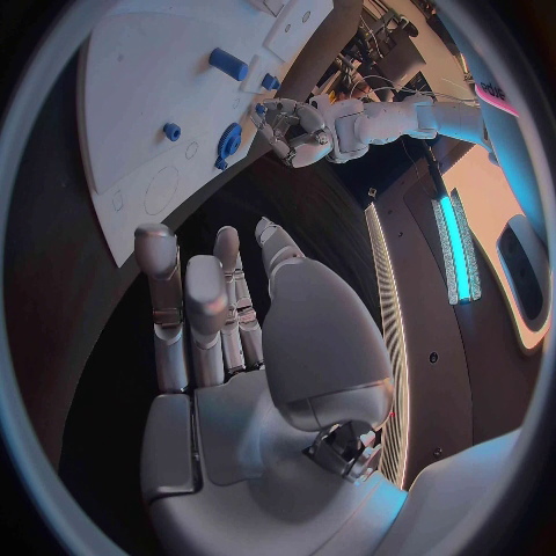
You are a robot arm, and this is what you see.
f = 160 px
The camera is separated from the spot at pixel (174, 222) by 28.5 centimeters.
The distance from the camera to the spot at pixel (156, 150) is 12.1 centimeters.
The actual distance between the spot at pixel (222, 108) and the spot at pixel (182, 185) is close to 12.1 centimeters.
In camera coordinates, the spot at pixel (219, 125) has a depth of 19.9 centimeters.
A string stretched from the spot at pixel (242, 156) to the spot at pixel (156, 150) would measure 32.6 centimeters.
Of the spot at pixel (222, 108) and the spot at pixel (182, 185), the more distant from the viewpoint is the spot at pixel (182, 185).
Looking through the camera, the spot at pixel (242, 156) is about 39.7 centimeters away.
